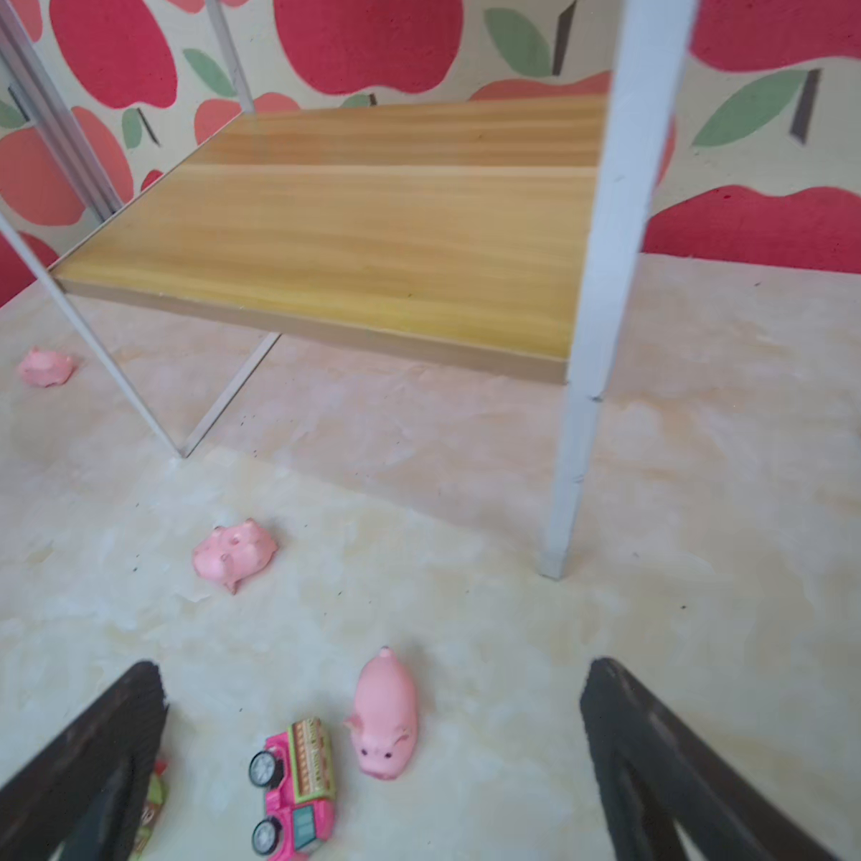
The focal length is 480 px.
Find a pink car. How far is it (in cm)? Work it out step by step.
Location: (291, 769)
Endpoints: (266, 791), (335, 787)
Span in the image = √((335 − 266)² + (791 − 787)²) = 69 px
Real span ≈ 3.0 cm
Distance from the camera = focal length × real span / span in the image = 480 × 3.0 / 69 = 20.9 cm
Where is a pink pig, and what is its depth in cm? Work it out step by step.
Location: (382, 722)
Endpoints: (354, 703), (417, 723)
Span in the image = √((417 − 354)² + (723 − 703)²) = 66 px
Real span ≈ 3.1 cm
Distance from the camera = focal length × real span / span in the image = 480 × 3.1 / 66 = 22.5 cm
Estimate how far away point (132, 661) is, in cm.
29.2
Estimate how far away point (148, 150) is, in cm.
65.9
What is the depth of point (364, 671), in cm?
24.3
